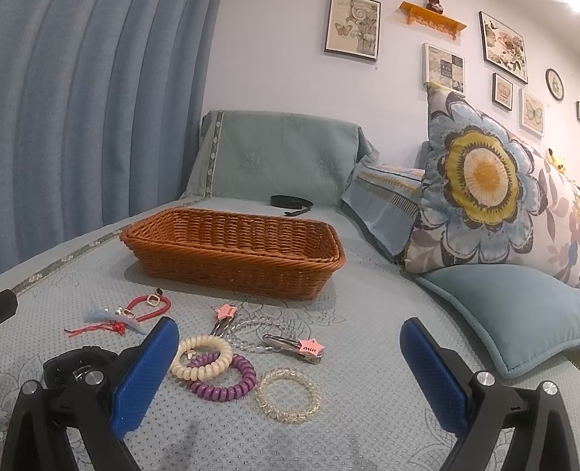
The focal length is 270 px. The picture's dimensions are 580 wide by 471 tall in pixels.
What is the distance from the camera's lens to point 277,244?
0.46 metres

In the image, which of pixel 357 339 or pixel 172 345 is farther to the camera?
pixel 357 339

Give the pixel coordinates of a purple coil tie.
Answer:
(225,379)

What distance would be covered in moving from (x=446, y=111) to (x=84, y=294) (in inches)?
25.60

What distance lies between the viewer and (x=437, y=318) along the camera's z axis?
33.6cm

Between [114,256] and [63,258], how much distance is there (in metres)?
0.11

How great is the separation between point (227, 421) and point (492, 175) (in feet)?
1.69

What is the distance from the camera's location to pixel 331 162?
1.24 m

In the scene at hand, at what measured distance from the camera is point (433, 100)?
1.419ft

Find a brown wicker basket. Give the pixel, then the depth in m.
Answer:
[236,252], 0.295 m

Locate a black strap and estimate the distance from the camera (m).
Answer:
[290,202], 1.141 m

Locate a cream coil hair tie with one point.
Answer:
[203,357]

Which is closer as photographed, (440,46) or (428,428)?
(428,428)

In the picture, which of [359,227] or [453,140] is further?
[359,227]

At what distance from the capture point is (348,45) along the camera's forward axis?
1.22 m

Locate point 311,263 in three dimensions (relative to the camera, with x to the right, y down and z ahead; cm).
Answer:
(2.3, 3.0, 28.6)

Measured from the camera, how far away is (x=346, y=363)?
8.82 inches

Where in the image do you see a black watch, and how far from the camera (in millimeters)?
(73, 366), 140 millimeters

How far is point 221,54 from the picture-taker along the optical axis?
1268 mm

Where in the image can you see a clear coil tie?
(288, 401)

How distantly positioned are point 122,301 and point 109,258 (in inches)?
6.11

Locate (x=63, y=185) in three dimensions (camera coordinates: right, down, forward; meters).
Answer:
(-0.622, -0.145, 0.539)

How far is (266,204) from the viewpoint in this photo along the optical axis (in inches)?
45.30
